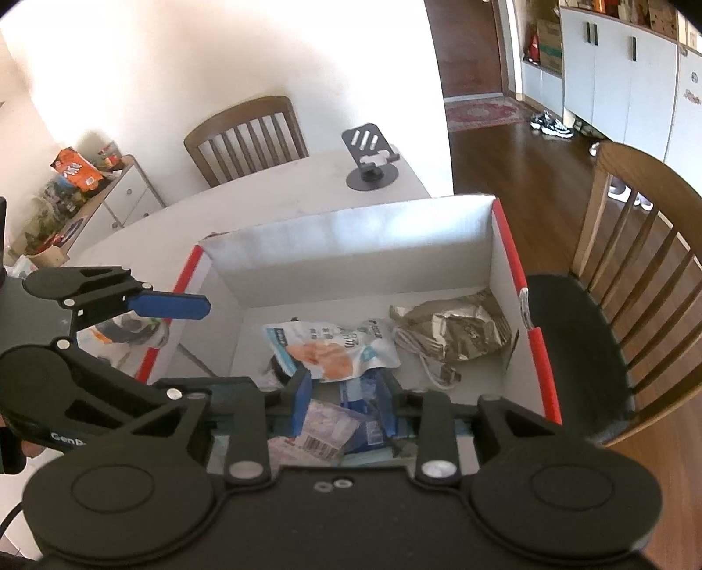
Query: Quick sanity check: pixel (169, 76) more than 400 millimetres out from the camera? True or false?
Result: True.
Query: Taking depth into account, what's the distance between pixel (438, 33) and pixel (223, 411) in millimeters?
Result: Around 2872 millimetres.
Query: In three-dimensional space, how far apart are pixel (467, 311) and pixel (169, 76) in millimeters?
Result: Around 1270 millimetres.
